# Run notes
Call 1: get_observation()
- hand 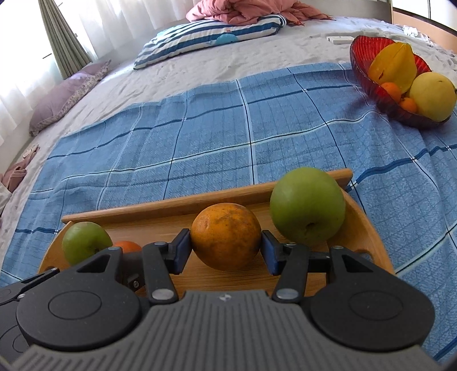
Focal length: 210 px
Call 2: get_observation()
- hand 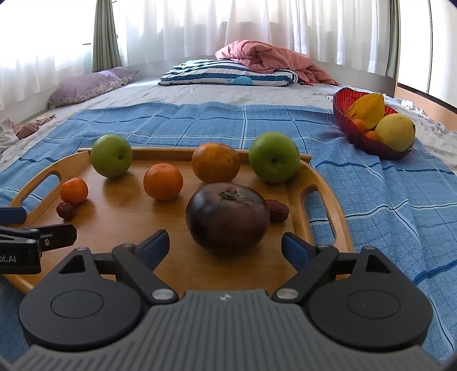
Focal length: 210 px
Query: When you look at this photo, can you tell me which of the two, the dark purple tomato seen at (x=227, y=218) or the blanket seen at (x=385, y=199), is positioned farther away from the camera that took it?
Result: The blanket.
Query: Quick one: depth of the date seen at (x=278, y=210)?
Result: About 0.185 m.
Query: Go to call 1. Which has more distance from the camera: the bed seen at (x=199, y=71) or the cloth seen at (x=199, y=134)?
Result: The bed is the farther one.
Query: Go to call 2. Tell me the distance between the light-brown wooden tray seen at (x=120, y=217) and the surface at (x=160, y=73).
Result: I get 1.565 m.
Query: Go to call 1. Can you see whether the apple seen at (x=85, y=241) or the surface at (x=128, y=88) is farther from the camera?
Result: Looks like the surface at (x=128, y=88).
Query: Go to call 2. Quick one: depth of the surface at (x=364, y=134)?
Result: It's 0.340 m away.
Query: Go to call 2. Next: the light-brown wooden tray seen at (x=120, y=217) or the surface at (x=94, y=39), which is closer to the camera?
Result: The light-brown wooden tray seen at (x=120, y=217) is in front.
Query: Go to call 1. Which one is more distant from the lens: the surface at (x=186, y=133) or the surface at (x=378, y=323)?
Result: The surface at (x=186, y=133).
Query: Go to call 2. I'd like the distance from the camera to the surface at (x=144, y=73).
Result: Close to 1.441 m.
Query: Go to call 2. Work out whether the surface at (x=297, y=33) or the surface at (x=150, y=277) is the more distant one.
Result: The more distant is the surface at (x=297, y=33).
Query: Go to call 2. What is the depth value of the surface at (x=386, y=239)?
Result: 0.160 m, roughly.
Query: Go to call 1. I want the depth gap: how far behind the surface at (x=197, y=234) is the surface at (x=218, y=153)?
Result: 0.141 m more distance.
